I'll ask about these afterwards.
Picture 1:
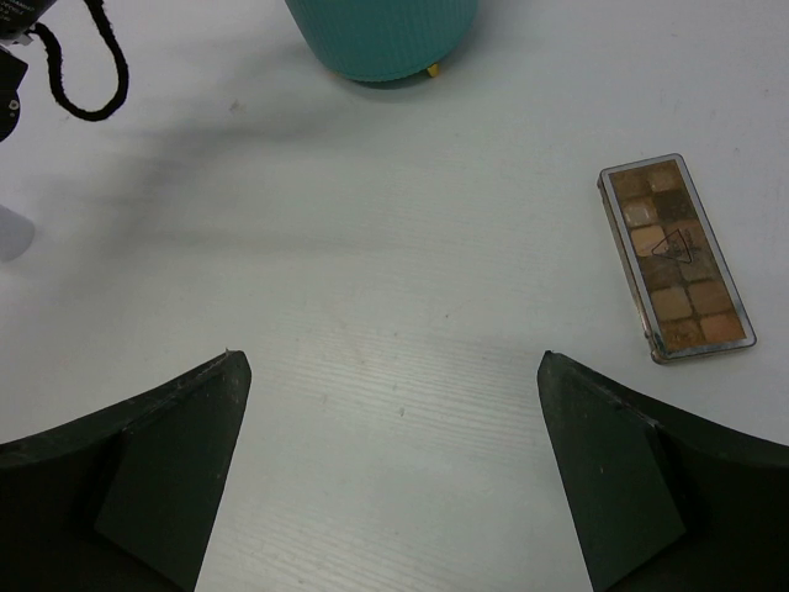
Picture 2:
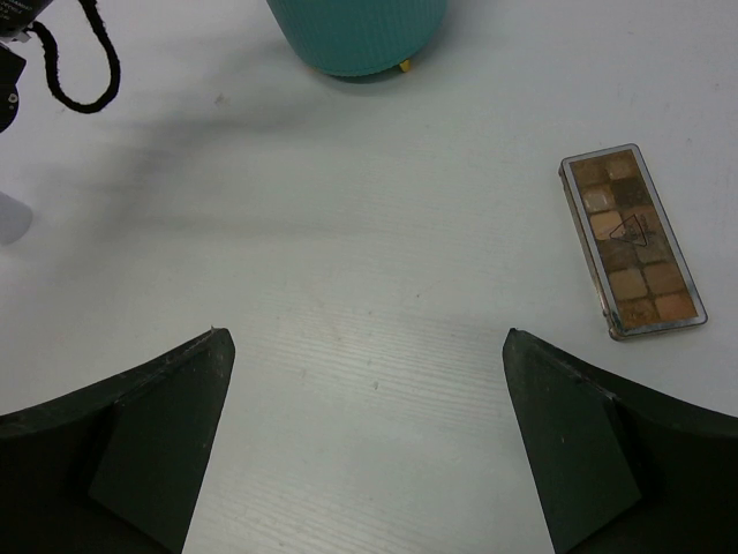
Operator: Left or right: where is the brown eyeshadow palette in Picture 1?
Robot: Right
